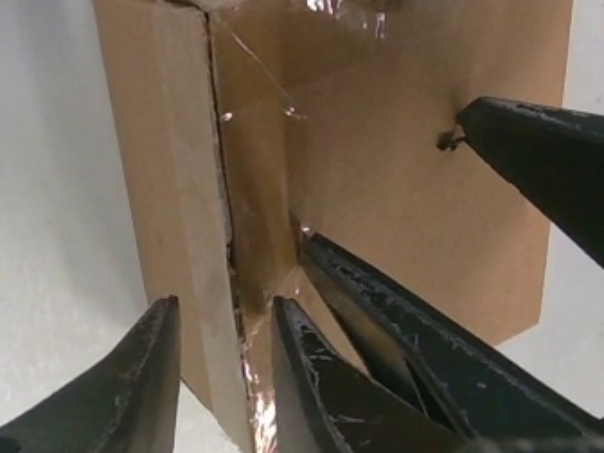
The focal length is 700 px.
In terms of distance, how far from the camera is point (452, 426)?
0.11 metres

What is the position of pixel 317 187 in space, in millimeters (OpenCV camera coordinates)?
(3, -8, 150)

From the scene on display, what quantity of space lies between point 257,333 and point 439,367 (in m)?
0.05

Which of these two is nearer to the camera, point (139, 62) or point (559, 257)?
point (139, 62)

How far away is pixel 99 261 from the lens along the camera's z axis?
0.19 meters

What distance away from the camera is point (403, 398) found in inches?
5.28

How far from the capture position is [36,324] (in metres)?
0.19

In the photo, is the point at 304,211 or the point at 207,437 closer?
the point at 304,211

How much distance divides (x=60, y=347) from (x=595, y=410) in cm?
31.9

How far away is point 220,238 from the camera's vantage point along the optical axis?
14.5cm

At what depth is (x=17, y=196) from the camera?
17.3cm

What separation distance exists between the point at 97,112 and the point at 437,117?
0.279 feet

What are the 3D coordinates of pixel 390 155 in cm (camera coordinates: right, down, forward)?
(2.0, -1.6, 16.0)

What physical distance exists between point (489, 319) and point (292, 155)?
0.09m

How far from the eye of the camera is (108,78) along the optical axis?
0.17 metres

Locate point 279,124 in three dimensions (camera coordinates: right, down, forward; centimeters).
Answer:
(-0.5, -2.0, 13.9)

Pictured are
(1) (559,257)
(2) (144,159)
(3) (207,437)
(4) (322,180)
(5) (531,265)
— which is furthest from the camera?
(1) (559,257)

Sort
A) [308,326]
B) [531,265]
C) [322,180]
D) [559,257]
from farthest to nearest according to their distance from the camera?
1. [559,257]
2. [531,265]
3. [322,180]
4. [308,326]

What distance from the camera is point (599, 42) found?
0.29 m

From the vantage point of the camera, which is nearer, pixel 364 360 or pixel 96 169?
pixel 364 360

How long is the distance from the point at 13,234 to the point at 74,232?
0.054 ft

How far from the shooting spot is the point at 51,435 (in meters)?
0.08

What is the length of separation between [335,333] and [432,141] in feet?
0.17
